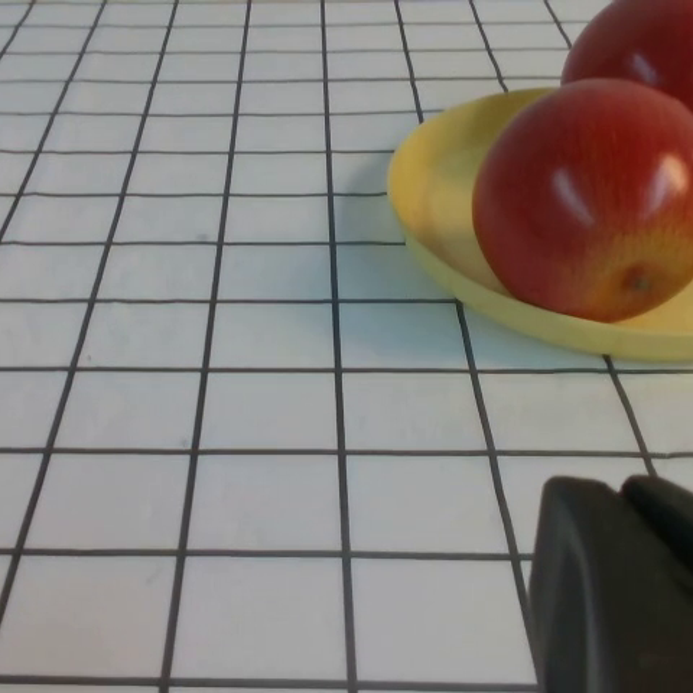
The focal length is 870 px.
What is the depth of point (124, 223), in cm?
38.4
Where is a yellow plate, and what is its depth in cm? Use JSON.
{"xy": [436, 165], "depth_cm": 39.9}
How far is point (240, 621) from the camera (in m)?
0.237
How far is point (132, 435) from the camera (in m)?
0.290
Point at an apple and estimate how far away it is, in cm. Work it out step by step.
Location: (599, 194)
Opposite edges: (561, 312), (637, 83)
Size in the image = sqrt((637 - 561)**2 + (312 - 83)**2) = 241 px
True size ~ 7.8 cm
Distance = focal length * true size / size in the image = 870 * 7.8 / 241 = 28.2 cm
